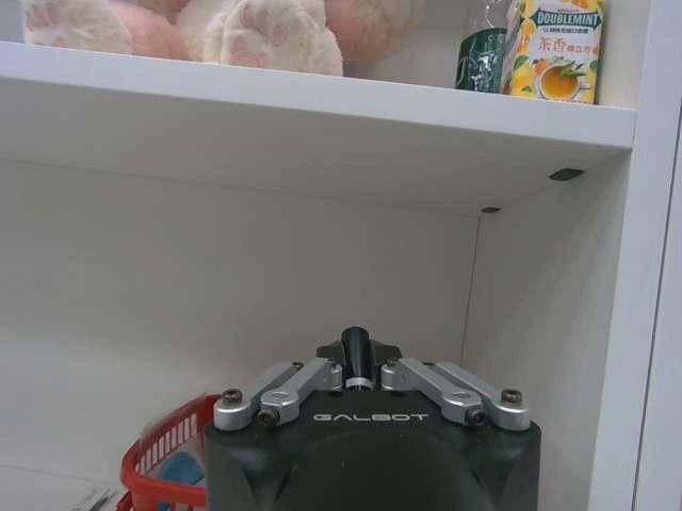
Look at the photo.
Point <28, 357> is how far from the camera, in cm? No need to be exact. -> 44 cm
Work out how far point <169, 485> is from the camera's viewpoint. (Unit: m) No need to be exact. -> 0.24 m
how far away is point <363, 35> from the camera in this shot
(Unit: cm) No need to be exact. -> 32 cm
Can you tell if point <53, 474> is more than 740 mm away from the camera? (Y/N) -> N
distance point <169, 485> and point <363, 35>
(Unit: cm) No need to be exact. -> 34 cm
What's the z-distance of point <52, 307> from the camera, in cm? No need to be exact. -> 44 cm
